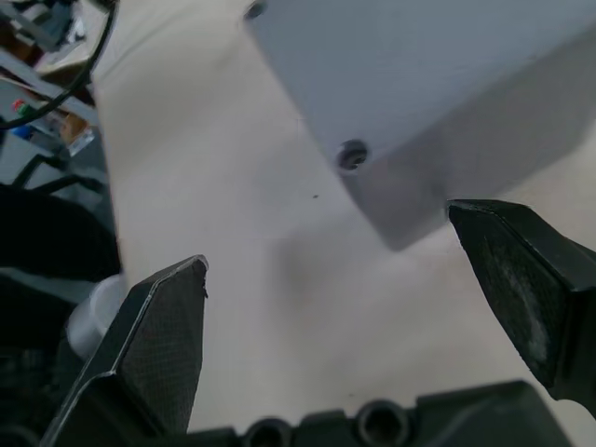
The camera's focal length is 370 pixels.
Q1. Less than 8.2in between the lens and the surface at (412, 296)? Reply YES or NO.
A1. YES.

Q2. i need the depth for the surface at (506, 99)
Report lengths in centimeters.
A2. Depth: 7.6cm.

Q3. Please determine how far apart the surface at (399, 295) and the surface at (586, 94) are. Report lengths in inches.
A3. Approximately 2.8in.

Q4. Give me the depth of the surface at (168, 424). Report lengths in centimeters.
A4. The depth is 6.8cm.

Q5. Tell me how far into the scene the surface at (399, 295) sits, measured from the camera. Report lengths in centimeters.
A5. I'd say 11.2cm.

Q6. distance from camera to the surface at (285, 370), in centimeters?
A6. Looks like 11.1cm.

